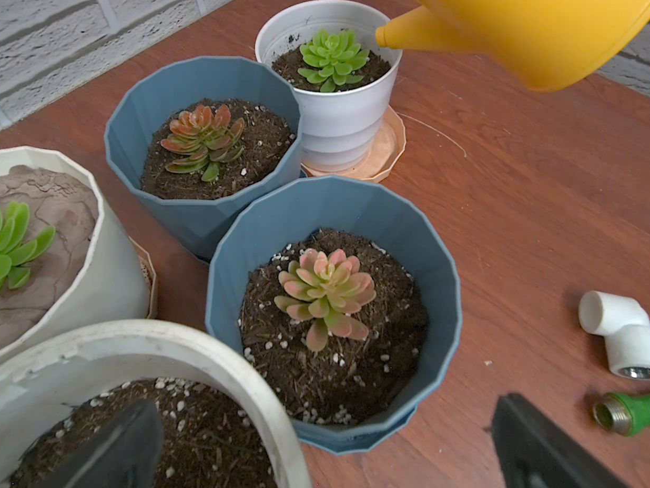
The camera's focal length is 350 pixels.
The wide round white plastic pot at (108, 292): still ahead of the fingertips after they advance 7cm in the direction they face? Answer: Yes.
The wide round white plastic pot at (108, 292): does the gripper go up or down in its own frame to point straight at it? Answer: Down.
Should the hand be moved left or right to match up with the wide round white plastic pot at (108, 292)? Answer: Left.
